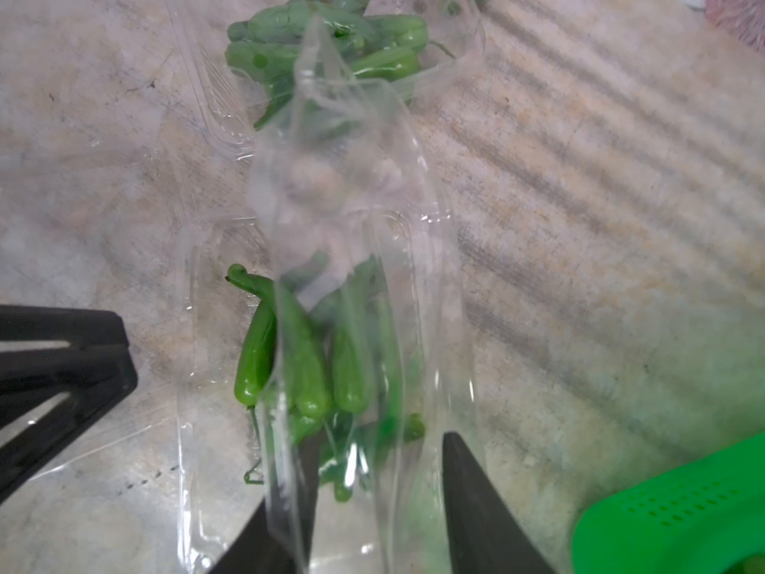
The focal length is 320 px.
### In the end effector's frame, what displacement reaches the big green perforated basket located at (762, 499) in centimeters?
19.8 centimeters right, 8.4 centimeters down and 4.0 centimeters forward.

### Report the container located at (233, 98)'s offset above or below the gripper's aim line in the tool frame. In centimeters, please.
9.0 centimeters up.

### Sideways adjustment for the container located at (233, 98) in centimeters?
11.4 centimeters left.

### The container located at (233, 98) is how far from the camera in centimeters?
24.5 centimeters.

